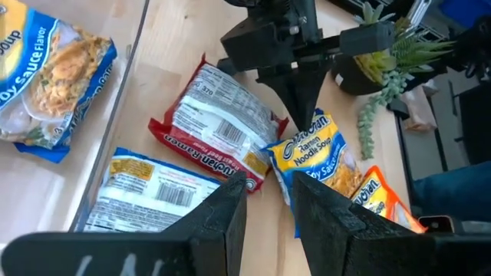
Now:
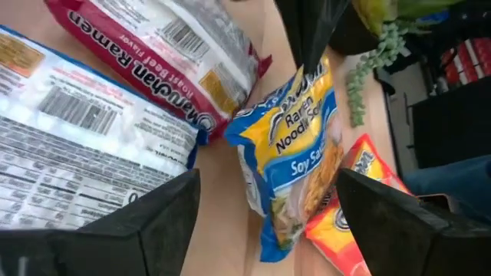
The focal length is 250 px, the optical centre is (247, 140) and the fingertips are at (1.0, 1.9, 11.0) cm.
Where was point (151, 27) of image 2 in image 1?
[209, 131]
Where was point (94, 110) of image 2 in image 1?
[181, 193]
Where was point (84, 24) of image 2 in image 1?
[173, 140]
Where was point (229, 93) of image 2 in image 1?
[262, 162]
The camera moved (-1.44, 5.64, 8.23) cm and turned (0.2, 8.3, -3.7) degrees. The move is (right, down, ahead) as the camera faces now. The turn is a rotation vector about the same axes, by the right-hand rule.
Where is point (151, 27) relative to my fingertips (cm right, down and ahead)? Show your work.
In image 1: (209, 131)
Lens distortion: small
With the camera's turn undone = (209, 131) rotated by (-0.2, -8.3, 3.7) degrees = (172, 128)
Shift in y = 128 - 27 = 101 px
Pixels from centre = 128 - 140 = -12 px
Depth = (focal length * move down - pixels from centre * move ahead) / shift = (250 * 5.64 - (-12) * 8.23) / 101 = (1410 - (-98.76)) / 101 = 1508.76 / 101 = 14.9 cm
Right of the camera = (x - centre x) * depth / focal length = (151 - 247) * 14.9 / 250 = -5.7 cm
Down from the camera = (y - centre y) * depth / focal length = (27 - 140) * 14.9 / 250 = -6.7 cm
From the fingertips = (right, down, depth) - fingertips = (-5.7, -6.7, 14.9) - (1.0, 1.9, 11.0) = (-6.7, -8.6, 3.9) cm
If I closed now, would that point be between the fingertips? no
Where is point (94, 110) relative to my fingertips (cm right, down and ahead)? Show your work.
In image 1: (181, 193)
Lens distortion: small
With the camera's turn undone = (181, 193) rotated by (-0.2, -8.3, 3.7) degrees = (137, 191)
Shift in y = 191 - 110 = 81 px
Pixels from centre = 191 - 140 = 51 px
Depth = (focal length * move down - pixels from centre * move ahead) / shift = (250 * 5.64 - 51 * 8.23) / 81 = (1410 - 419.73) / 81 = 990.27 / 81 = 12.2 cm
Right of the camera = (x - centre x) * depth / focal length = (94 - 247) * 12.2 / 250 = -7.5 cm
Down from the camera = (y - centre y) * depth / focal length = (110 - 140) * 12.2 / 250 = -1.5 cm
From the fingertips = (right, down, depth) - fingertips = (-7.5, -1.5, 12.2) - (1.0, 1.9, 11.0) = (-8.5, -3.4, 1.2) cm
If I closed now, would that point be between the fingertips? no
